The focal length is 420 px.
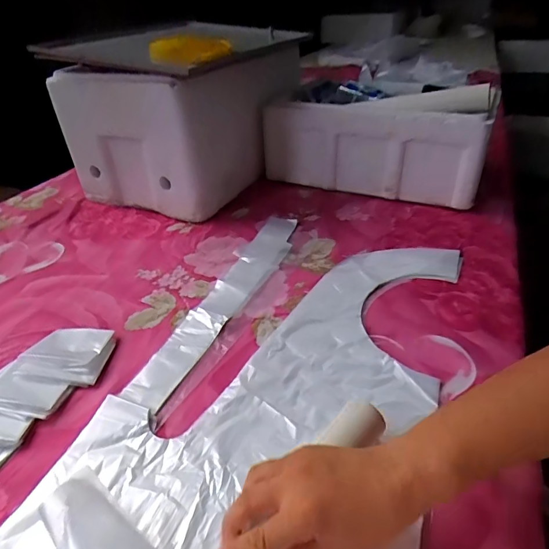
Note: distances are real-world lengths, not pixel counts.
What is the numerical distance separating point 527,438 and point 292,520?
0.180m

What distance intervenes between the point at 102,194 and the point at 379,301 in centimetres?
53.9

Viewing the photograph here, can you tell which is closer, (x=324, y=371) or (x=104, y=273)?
(x=324, y=371)

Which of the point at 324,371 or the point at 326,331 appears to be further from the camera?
the point at 326,331

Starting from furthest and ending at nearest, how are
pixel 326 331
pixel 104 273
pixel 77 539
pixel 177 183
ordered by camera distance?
pixel 177 183 > pixel 104 273 > pixel 326 331 > pixel 77 539

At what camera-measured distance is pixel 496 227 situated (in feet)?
2.219

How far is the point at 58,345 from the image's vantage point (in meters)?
0.482

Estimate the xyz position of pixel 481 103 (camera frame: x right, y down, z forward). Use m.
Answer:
(0.326, -0.268, 0.667)

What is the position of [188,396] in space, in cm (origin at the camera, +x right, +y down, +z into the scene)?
(-8.9, 12.5, 43.6)

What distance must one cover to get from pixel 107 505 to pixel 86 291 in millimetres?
337

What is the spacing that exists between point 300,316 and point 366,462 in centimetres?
24.1

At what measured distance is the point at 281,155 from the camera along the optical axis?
2.591 feet

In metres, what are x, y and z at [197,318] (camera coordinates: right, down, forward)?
(-0.094, 0.054, 0.519)

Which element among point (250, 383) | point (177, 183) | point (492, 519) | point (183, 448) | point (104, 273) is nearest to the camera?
point (492, 519)

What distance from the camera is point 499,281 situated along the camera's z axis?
571 millimetres

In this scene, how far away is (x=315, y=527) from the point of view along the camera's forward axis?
0.864ft

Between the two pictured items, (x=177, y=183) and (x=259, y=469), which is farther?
(x=177, y=183)

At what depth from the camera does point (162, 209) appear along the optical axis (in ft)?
2.419

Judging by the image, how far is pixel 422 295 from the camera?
0.553 meters

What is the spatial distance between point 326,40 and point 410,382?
2345mm

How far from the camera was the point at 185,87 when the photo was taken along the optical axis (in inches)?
24.42

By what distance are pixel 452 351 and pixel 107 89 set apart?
23.50 inches

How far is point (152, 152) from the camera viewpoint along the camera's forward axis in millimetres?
666
